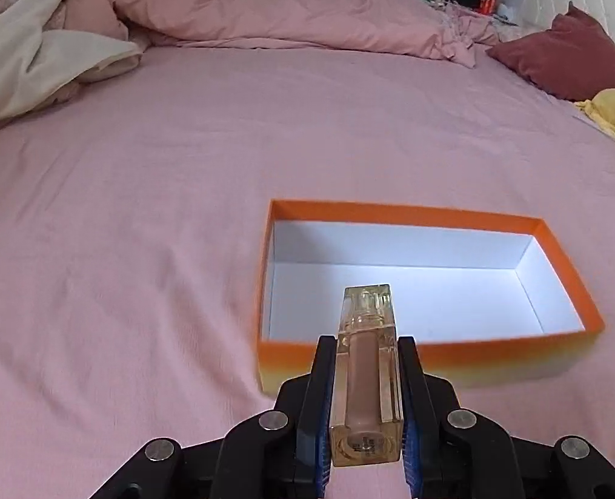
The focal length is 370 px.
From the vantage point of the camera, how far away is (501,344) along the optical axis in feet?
0.627

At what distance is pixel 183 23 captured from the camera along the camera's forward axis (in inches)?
30.09

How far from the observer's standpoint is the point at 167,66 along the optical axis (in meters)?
0.677

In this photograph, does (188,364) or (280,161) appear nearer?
(188,364)

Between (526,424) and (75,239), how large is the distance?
0.421 m

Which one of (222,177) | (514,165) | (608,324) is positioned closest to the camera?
(608,324)

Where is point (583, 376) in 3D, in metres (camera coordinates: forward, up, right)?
(0.231, -0.106, 0.222)

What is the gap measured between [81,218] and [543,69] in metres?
1.027

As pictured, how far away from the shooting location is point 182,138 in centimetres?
45.6

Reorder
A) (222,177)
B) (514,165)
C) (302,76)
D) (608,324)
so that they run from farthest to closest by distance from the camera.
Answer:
(302,76), (514,165), (222,177), (608,324)

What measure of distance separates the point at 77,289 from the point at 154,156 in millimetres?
208

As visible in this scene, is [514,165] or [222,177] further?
[514,165]

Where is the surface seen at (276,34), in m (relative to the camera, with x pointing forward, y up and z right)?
(0.778, 0.505, -0.089)

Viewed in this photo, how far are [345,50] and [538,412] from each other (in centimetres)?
83.2

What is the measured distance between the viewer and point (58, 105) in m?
0.551

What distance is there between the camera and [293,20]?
0.776m

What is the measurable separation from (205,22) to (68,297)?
2.549 feet

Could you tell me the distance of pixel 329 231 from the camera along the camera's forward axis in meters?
0.292

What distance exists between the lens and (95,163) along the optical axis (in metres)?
0.413

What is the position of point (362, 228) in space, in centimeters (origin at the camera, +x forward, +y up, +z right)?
(29.1, 1.7, 4.3)

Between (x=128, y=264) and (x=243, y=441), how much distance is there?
27.3cm

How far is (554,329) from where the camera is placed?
0.249 metres

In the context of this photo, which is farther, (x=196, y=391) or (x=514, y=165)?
(x=514, y=165)
